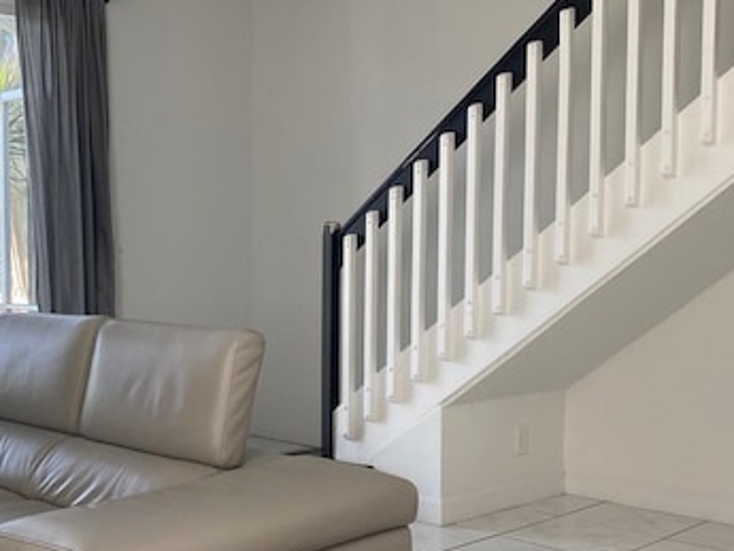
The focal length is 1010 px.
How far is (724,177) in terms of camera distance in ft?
11.0

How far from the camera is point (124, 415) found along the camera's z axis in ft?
9.27

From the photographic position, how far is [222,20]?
228 inches

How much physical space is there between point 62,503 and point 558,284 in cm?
193

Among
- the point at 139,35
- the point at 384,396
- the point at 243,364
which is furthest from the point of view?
the point at 139,35

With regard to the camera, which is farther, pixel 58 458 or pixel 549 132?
pixel 549 132

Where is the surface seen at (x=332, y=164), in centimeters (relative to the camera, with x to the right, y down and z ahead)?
(-19, -61, 561)

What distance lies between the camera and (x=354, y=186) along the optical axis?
5.53m

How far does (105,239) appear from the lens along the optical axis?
16.5ft

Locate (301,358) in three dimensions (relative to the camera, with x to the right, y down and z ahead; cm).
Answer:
(-38, 47, 574)

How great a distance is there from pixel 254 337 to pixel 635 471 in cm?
252

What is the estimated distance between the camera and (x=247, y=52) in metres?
5.94

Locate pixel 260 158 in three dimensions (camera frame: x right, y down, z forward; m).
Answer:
(-0.63, -0.69, 5.93)

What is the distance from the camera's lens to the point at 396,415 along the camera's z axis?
4243 millimetres

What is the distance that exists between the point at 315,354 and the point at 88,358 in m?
2.64

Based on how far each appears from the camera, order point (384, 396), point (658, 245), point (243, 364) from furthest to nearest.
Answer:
point (384, 396), point (658, 245), point (243, 364)

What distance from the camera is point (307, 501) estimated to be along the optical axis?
7.89 feet

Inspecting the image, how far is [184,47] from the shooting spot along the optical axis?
18.3 ft

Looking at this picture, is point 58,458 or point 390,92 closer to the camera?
point 58,458

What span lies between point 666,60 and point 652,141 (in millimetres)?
278

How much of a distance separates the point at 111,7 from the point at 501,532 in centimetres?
326

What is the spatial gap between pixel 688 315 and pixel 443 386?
1.13 meters

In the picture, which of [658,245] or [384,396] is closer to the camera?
[658,245]
